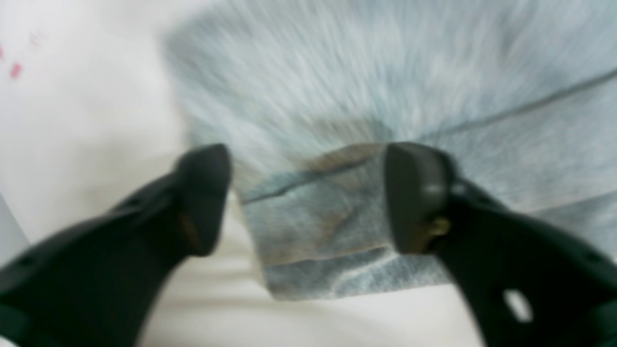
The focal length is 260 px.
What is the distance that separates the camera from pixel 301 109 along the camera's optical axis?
0.136m

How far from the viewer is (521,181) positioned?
0.112 meters

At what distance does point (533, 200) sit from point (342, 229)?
9.0 centimetres

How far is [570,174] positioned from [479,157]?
34mm

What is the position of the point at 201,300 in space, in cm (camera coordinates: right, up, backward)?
(-10.3, -11.5, -24.0)

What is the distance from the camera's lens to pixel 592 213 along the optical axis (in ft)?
0.350

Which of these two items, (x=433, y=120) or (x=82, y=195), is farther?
(x=82, y=195)

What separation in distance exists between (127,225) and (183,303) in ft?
0.778

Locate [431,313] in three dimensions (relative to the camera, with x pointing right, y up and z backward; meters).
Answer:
(0.067, -0.079, -0.149)

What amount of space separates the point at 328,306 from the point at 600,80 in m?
0.176

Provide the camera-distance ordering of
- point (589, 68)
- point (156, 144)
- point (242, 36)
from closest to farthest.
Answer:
point (589, 68)
point (242, 36)
point (156, 144)

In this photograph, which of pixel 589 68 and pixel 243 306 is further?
pixel 243 306

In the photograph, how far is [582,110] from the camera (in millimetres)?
95

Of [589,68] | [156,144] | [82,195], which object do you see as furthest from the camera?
[82,195]

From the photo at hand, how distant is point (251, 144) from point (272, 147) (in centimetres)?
1.5

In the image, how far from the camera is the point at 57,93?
0.208 m

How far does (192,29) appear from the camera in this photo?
5.56 inches

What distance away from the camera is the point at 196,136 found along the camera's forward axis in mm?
170

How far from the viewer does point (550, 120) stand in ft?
0.327

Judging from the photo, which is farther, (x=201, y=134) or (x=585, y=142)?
(x=201, y=134)

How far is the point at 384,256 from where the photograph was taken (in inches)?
5.75

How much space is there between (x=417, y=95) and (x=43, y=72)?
0.918 ft

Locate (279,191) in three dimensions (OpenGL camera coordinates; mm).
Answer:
(-21, -9, -160)
